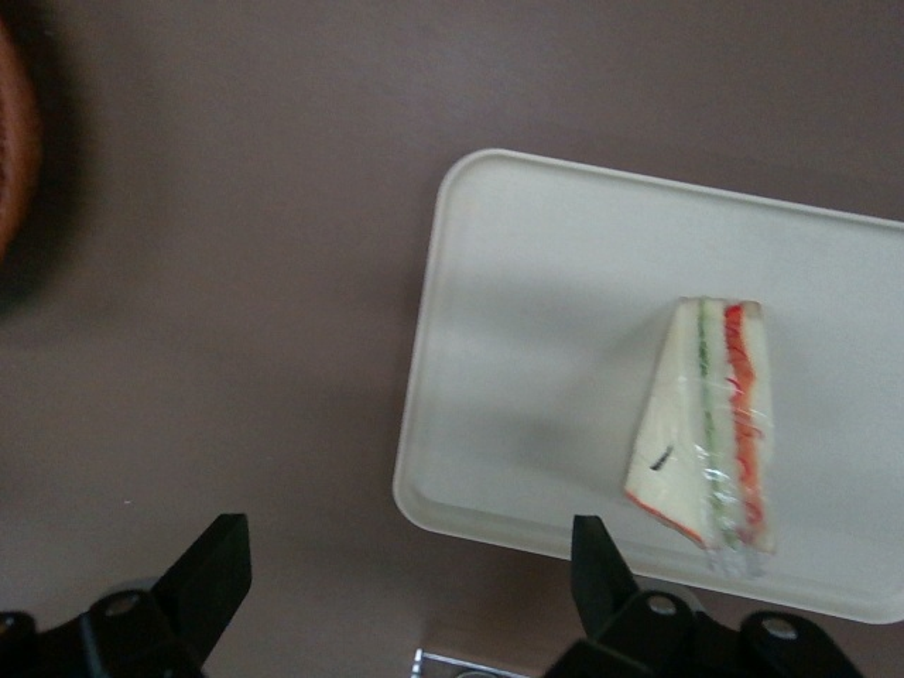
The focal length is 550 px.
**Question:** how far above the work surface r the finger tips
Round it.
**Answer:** 21 cm.

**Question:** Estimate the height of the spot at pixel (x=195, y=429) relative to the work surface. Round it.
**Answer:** 0 cm.

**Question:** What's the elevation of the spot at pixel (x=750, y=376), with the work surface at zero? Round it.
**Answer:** 6 cm.

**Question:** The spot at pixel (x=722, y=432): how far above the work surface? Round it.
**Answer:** 8 cm.

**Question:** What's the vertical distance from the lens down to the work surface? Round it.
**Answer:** 35 cm.

